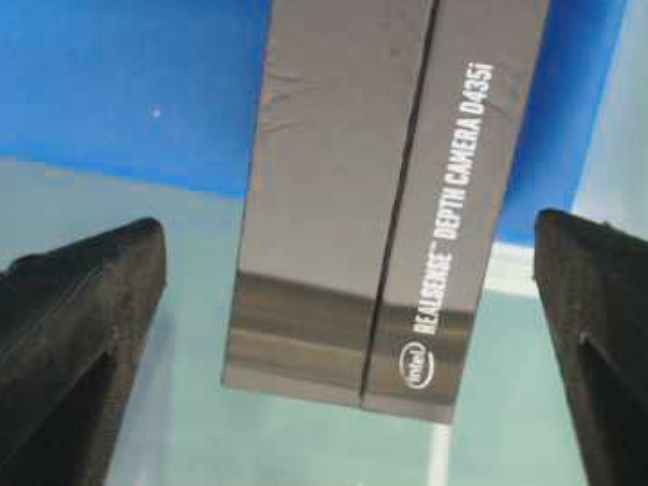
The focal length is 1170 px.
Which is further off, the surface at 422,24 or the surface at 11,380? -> It would be the surface at 422,24.
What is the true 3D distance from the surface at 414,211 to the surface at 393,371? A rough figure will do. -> About 0.04 m apart.
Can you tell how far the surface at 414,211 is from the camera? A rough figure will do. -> That's 0.24 m.
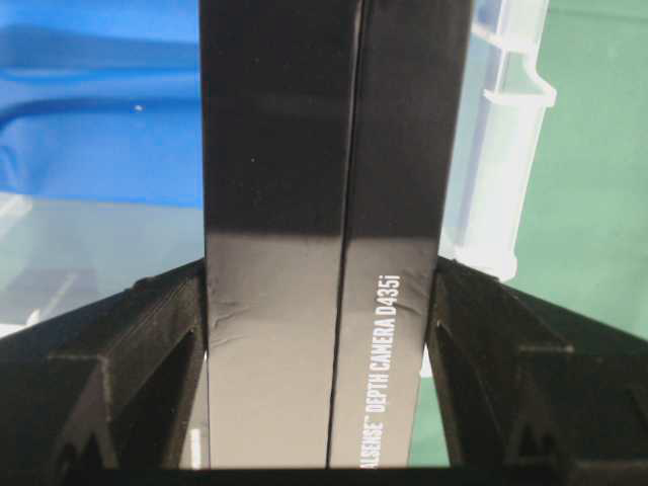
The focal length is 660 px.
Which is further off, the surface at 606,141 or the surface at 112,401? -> It would be the surface at 606,141.
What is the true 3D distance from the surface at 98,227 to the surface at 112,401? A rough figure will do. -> About 0.37 m apart.
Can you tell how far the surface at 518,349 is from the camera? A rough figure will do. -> That's 0.10 m.
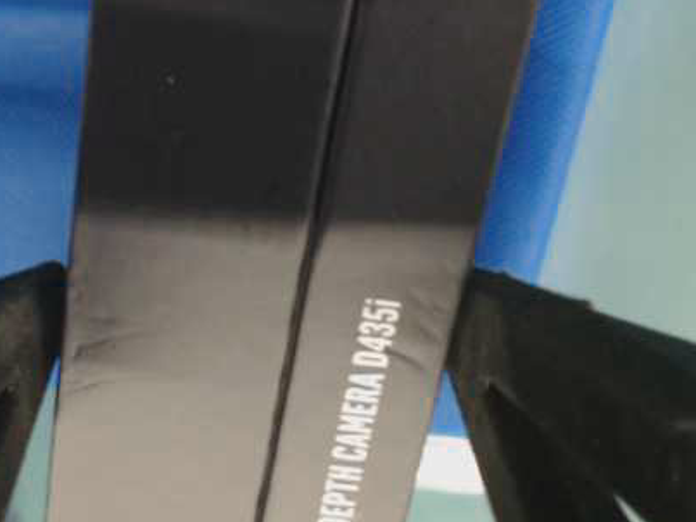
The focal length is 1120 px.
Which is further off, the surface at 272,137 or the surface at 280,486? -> It would be the surface at 280,486.
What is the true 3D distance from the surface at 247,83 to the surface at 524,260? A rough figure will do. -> About 0.12 m apart.
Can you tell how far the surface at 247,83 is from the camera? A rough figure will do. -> That's 0.13 m.
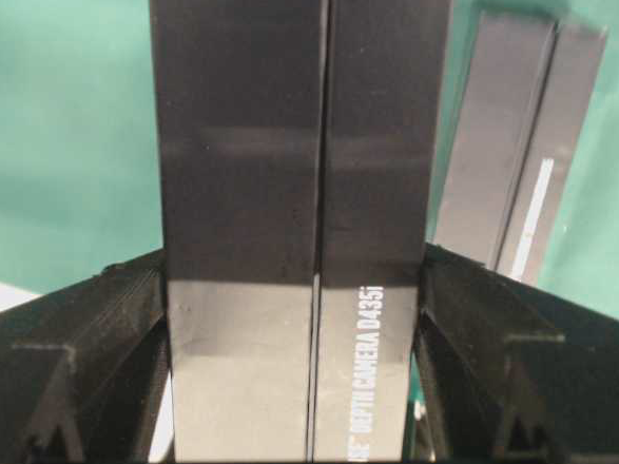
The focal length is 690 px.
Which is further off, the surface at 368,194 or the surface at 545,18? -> It would be the surface at 545,18.
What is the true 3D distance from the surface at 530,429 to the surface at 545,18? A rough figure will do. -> About 0.33 m apart.
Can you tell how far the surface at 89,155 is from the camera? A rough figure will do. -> That's 0.46 m.
